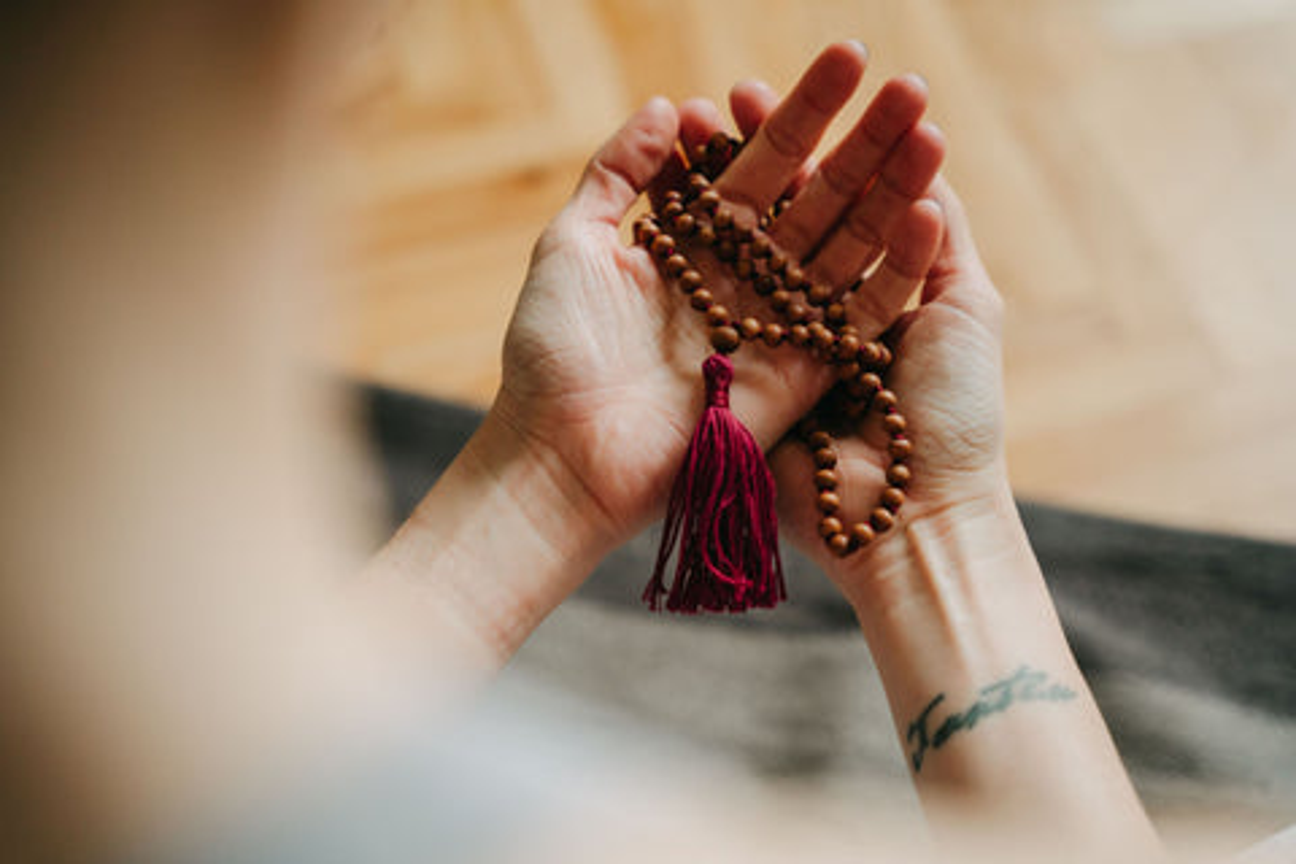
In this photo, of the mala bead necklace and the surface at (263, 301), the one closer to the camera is the surface at (263, 301).
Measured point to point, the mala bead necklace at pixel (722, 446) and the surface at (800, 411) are 4.6 cm apart.
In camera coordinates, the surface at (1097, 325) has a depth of 65.5 cm.
